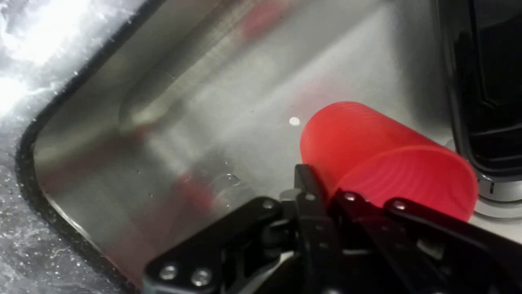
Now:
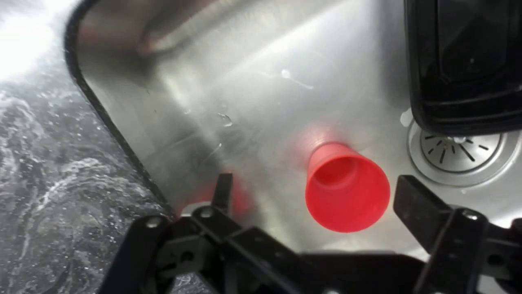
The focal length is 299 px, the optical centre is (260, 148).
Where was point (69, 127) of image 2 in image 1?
[44, 266]
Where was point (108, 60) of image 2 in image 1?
[81, 163]
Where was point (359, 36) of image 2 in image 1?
[380, 69]
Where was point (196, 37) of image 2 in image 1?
[188, 97]
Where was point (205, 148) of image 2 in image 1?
[211, 213]
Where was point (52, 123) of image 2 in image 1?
[23, 264]
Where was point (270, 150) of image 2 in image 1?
hidden
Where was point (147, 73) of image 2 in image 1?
[133, 149]
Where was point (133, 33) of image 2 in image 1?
[108, 113]
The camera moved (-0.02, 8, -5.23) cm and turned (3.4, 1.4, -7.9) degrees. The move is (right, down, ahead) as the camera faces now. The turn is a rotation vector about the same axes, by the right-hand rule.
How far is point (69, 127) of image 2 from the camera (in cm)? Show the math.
Match in image 1: (44, 266)
Lens distortion: small
Corrected for the turn = (44, 266) rotated by (-3.4, -1.4, 7.9) degrees = (11, 256)
Disparity in y = 256 - 127 = 129 px
Pixels from centre = 256 - 148 = 108 px
Depth = (focal length · move down - pixels from centre · move ahead) / disparity = (299 · 8 - 108 · (-5.23)) / 129 = (2392 - (-564.84)) / 129 = 2956.84 / 129 = 22.9 cm
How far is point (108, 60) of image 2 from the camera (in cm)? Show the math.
Match in image 1: (81, 163)
Lens distortion: small
Corrected for the turn = (81, 163) rotated by (-3.4, -1.4, 7.9) degrees = (69, 155)
Disparity in y = 155 - 60 = 95 px
Pixels from centre = 155 - 148 = 7 px
Depth = (focal length · move down - pixels from centre · move ahead) / disparity = (299 · 8 - 7 · (-5.23)) / 95 = (2392 - (-36.61)) / 95 = 2428.61 / 95 = 25.6 cm
